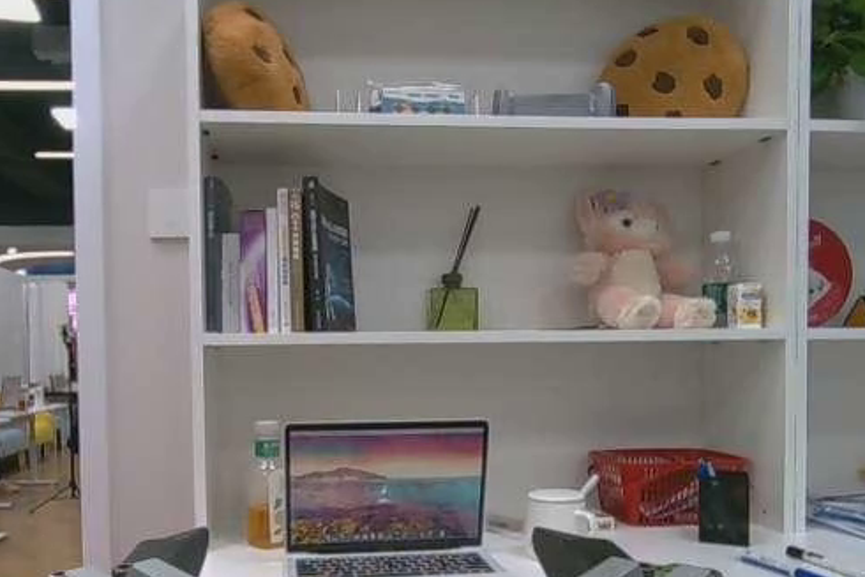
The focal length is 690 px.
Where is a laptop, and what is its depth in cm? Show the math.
Position in the image: (382, 494)
Opposite edges: (286, 514), (482, 510)
Apparent size = √((482 - 286)² + (514 - 510)²) = 196 px
Physical size ≈ 28.6 cm
Depth = focal length × physical size / apparent size = 690 × 28.6 / 196 = 100.7 cm
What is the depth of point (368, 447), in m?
0.976
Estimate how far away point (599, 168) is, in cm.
130.2
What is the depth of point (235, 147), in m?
1.155
